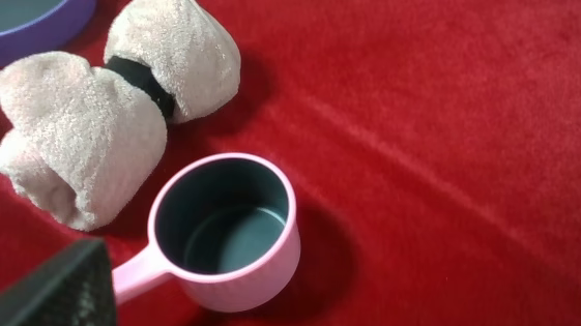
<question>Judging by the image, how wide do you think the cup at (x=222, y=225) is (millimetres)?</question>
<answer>Probably around 86 mm.</answer>
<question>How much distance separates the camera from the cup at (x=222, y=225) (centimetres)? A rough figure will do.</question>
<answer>Roughly 42 cm from the viewpoint.</answer>
